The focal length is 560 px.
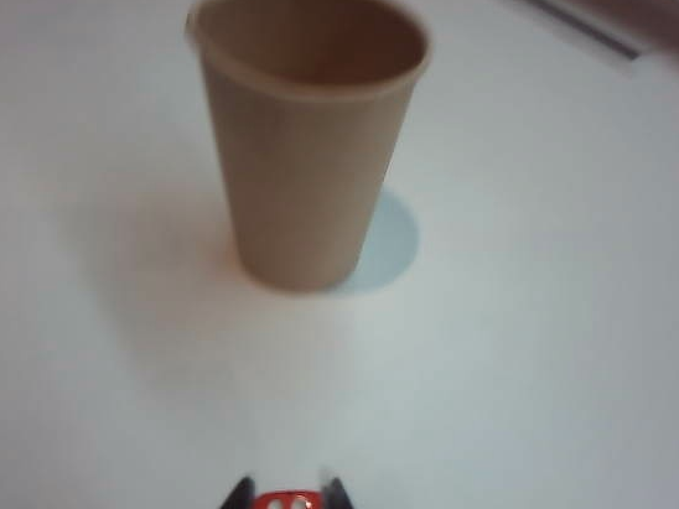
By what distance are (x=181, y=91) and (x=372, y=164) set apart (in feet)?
0.58

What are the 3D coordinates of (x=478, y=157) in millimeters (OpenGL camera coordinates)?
(73, 51, -296)

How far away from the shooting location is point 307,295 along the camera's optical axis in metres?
0.22

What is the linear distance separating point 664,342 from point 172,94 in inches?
10.50

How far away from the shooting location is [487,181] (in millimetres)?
283

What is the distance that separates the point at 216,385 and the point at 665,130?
293 mm

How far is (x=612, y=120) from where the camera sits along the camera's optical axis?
33.2cm

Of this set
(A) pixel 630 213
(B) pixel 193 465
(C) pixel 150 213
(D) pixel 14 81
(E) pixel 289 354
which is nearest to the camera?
(B) pixel 193 465

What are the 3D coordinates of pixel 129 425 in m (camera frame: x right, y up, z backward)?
(-0.067, -0.055, -0.181)

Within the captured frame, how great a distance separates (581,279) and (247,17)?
0.561 feet

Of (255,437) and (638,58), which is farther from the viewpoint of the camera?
(638,58)

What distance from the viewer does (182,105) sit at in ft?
1.00

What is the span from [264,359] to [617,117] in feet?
0.86

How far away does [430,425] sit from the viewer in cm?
19.0

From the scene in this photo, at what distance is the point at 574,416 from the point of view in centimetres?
19.7

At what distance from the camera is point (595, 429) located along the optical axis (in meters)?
0.20

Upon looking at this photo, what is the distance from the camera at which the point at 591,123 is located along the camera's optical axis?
32.8cm

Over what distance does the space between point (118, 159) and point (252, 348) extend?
127 millimetres

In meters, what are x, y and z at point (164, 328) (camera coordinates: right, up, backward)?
(-0.064, -0.027, -0.207)

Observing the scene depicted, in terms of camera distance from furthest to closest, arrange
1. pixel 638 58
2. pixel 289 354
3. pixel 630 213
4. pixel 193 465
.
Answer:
1. pixel 638 58
2. pixel 630 213
3. pixel 289 354
4. pixel 193 465

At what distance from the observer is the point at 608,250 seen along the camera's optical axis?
0.26 m

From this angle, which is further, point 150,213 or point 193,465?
point 150,213
